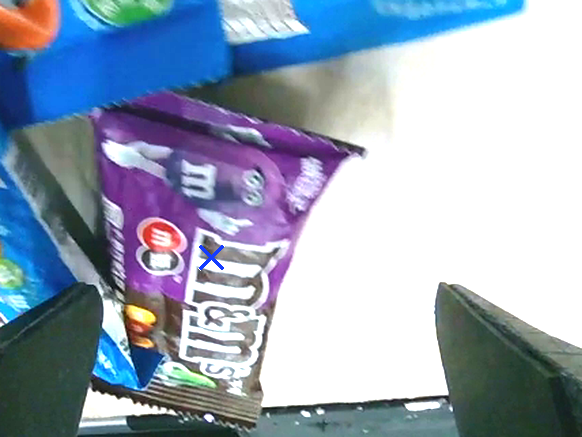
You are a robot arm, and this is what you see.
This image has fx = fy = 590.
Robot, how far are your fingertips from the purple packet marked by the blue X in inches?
0.7 inches
